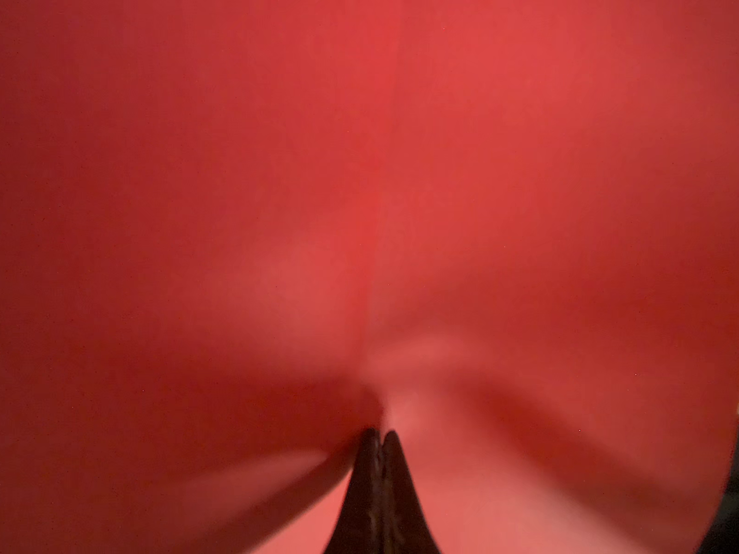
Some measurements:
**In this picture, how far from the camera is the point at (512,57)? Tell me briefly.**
Depth: 0.063 metres.

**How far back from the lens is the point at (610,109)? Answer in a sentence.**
It's roughly 0.067 metres from the lens.

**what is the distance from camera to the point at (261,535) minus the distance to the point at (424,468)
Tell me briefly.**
Close to -0.026 metres.

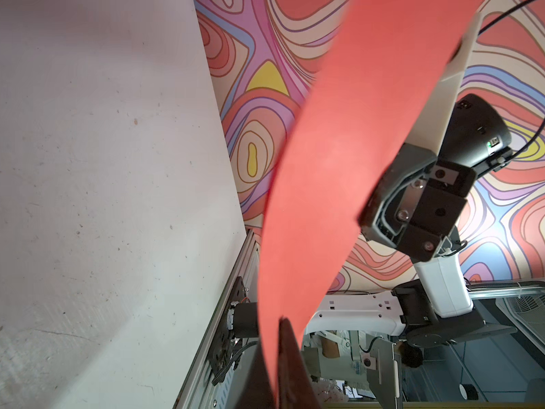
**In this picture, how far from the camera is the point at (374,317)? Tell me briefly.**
Depth: 0.424 metres.

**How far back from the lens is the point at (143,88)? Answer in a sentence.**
It's roughly 0.304 metres from the lens.

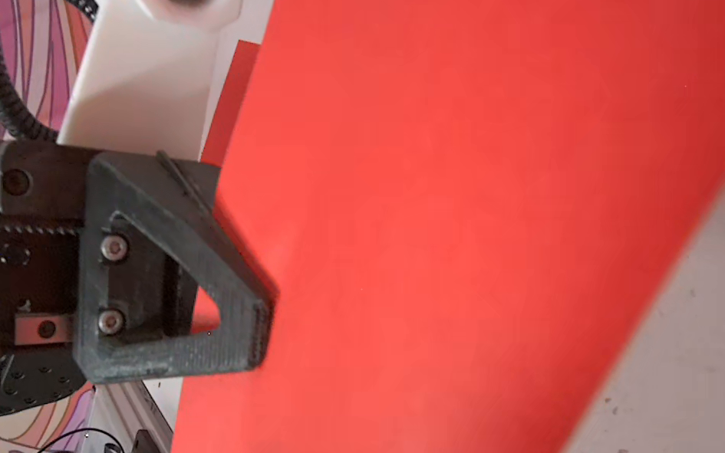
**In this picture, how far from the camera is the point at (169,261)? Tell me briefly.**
Depth: 0.153 metres.

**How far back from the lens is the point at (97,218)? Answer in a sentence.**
It's roughly 0.143 metres from the lens.

